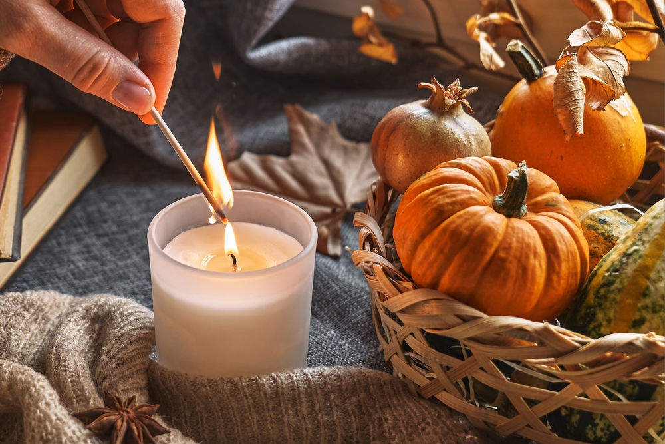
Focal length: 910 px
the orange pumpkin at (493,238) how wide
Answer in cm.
~8.7 centimetres

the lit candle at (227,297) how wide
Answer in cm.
~7.3 centimetres

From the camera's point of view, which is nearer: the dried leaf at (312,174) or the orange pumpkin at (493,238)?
the orange pumpkin

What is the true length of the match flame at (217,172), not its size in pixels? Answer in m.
~0.049 metres

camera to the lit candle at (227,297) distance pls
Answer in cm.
~40.0 centimetres

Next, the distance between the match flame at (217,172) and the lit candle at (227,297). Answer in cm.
~7.1 centimetres

